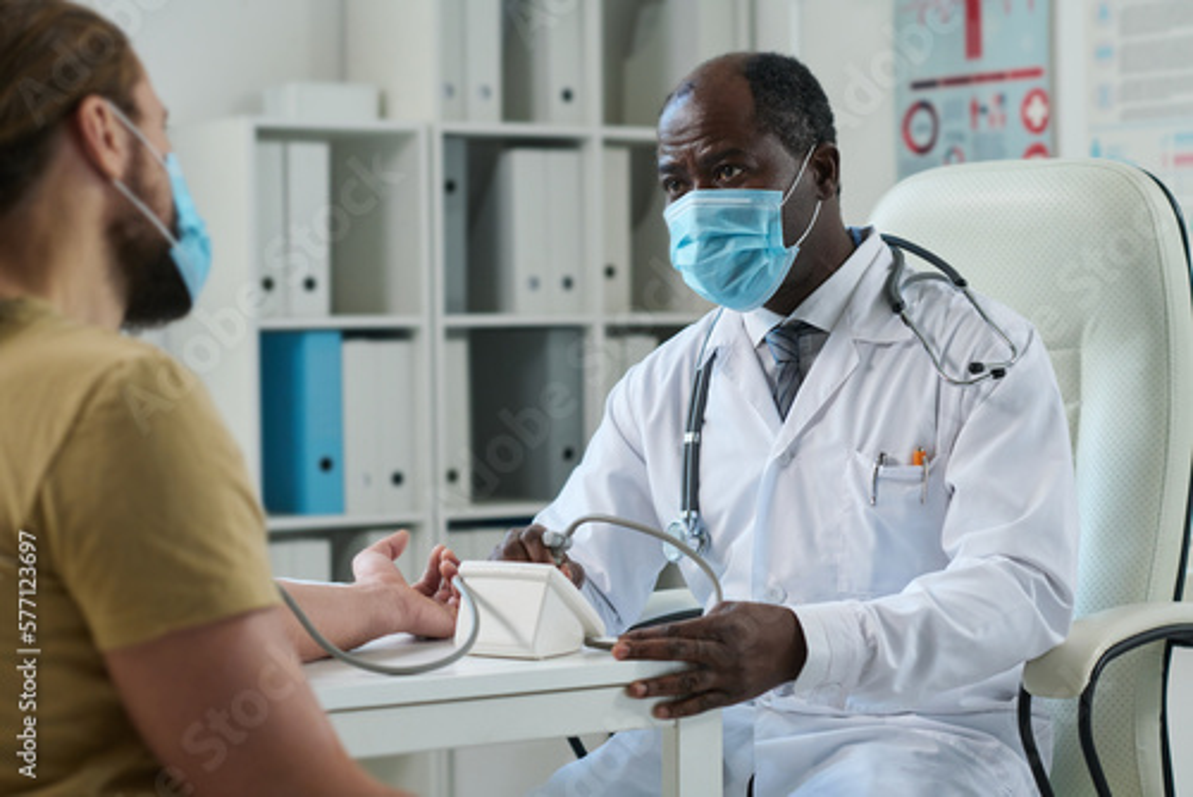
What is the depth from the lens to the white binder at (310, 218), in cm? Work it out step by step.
Edges: (307, 141), (307, 315)
True size parallel to the image plane: about 32.0 cm
Apparent size = 315 - 141 = 174 px
Focal length: about 1510 px
Depth = focal length * true size / apparent size = 1510 * 32.0 / 174 = 277.7 cm
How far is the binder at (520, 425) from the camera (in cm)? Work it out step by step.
Edges: (527, 328), (527, 500)
True size parallel to the image plane: about 34.8 cm
Apparent size = 500 - 328 = 172 px
Depth = focal length * true size / apparent size = 1510 * 34.8 / 172 = 305.5 cm
